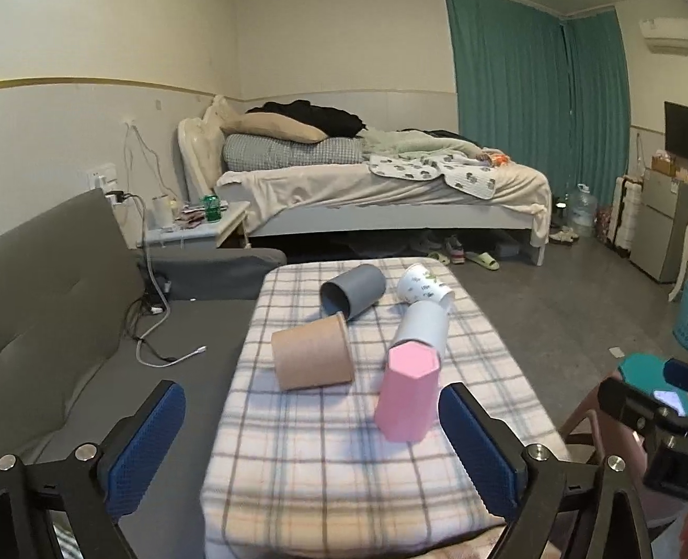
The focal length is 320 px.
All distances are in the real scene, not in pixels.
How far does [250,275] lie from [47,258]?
0.623m

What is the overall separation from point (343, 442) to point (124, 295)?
0.871 metres

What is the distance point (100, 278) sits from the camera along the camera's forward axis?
738 millimetres

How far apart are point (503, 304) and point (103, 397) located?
1.645 meters

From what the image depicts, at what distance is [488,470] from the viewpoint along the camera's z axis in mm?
70

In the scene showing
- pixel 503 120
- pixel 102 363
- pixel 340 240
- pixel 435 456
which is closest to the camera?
pixel 435 456

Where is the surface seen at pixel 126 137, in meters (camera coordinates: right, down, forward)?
(-0.884, -0.613, 1.021)

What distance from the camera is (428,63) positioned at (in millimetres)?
2575

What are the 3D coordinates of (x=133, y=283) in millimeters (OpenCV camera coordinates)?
(-685, 7, 888)

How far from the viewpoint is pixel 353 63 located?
101.12 inches

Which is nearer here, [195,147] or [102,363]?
[102,363]

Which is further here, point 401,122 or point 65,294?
point 401,122

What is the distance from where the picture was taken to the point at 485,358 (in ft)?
1.369

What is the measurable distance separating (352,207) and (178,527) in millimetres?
1559

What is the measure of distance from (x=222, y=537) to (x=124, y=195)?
1.116m

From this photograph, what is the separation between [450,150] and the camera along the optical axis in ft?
6.223

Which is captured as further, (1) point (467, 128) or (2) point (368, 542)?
(1) point (467, 128)

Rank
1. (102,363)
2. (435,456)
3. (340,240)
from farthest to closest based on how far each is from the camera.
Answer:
(340,240)
(102,363)
(435,456)

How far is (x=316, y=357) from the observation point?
1.150 feet

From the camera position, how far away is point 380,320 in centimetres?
51.9

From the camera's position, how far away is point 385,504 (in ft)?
0.792

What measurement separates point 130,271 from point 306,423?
87.7 cm

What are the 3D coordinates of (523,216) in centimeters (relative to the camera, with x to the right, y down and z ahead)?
(106.2, -37.8, 166.4)
